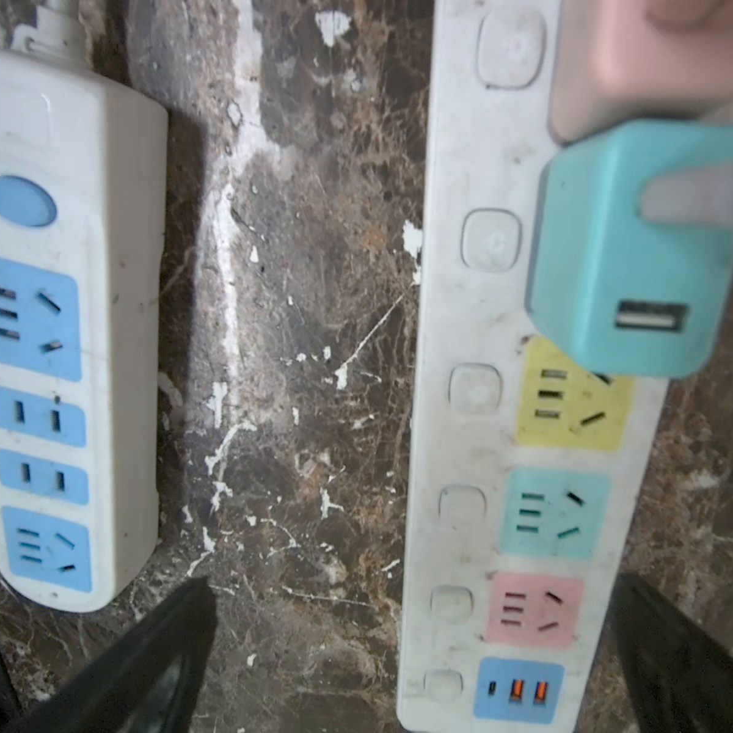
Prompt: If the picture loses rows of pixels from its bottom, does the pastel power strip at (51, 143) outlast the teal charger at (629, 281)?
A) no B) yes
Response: B

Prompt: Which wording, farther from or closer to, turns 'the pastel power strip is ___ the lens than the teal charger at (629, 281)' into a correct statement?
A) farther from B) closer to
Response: A

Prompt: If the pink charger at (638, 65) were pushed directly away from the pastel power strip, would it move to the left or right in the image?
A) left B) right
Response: B

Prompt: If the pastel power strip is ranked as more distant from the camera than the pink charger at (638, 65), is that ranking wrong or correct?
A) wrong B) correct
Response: B

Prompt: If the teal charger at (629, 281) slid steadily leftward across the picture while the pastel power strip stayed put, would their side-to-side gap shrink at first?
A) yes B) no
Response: A

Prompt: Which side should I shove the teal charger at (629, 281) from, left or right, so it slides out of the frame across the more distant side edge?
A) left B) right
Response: B

